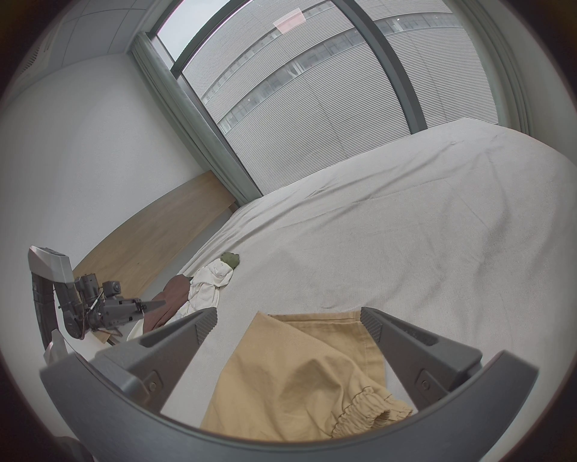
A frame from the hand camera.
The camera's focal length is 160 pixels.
depth of the surface at column 378, row 190
I need it in inches.

16.2

distance camera the surface at column 264, row 115
I need it in inches.

41.0

I need the actual distance from the surface at column 206, row 112 to the surface at column 378, row 190, not the on-screen one. I need it in inches.

61.8

